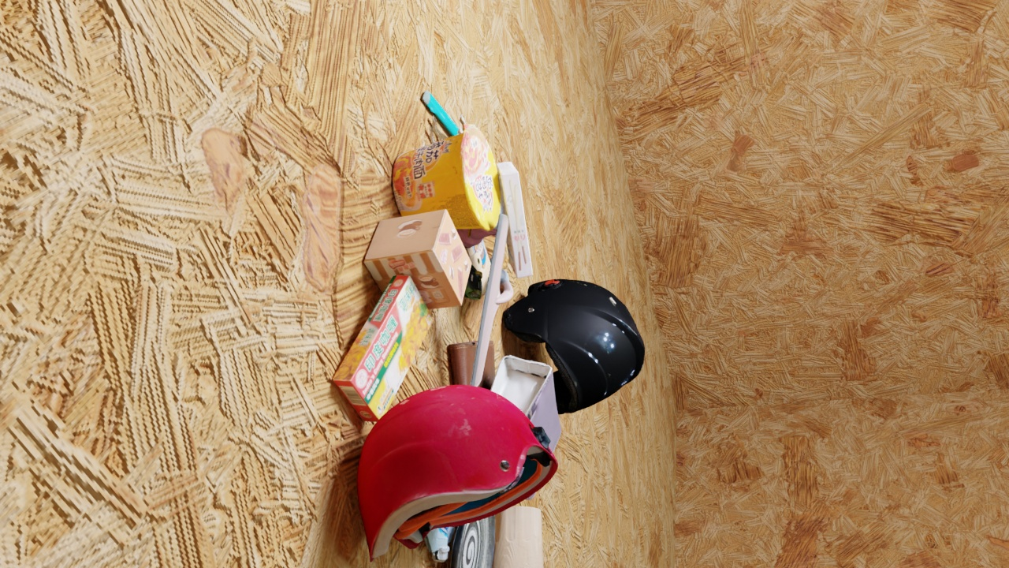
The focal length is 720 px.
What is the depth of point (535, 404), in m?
1.06
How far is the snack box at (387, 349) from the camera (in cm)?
82.4
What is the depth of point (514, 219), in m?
1.04
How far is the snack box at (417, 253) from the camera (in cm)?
88.7
